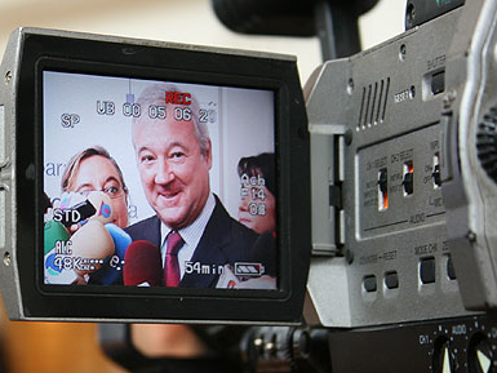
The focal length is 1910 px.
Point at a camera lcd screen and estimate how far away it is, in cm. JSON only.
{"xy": [156, 183], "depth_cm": 47.2}
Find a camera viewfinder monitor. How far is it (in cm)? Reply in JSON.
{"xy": [149, 181], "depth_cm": 47.1}
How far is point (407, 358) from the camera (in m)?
0.47
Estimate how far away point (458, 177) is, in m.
0.43
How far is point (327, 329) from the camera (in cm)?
50.5
